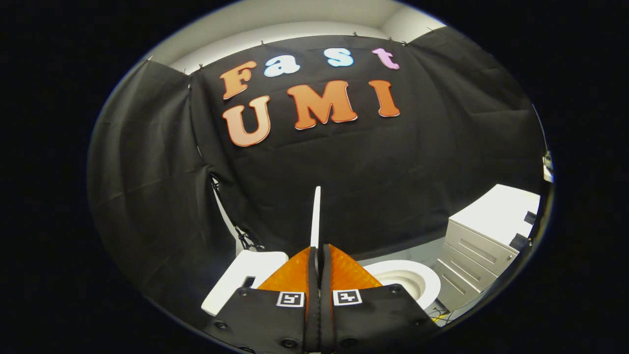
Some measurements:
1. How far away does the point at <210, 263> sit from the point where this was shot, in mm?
~824 mm.
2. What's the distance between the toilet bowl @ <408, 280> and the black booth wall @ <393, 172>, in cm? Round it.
~80 cm.
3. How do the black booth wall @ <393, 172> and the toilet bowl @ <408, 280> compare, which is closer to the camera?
The toilet bowl.
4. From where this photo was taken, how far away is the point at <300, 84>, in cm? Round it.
~85 cm.
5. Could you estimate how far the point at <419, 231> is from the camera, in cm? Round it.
~119 cm.
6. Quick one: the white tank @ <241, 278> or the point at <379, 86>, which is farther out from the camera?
The point at <379, 86>.
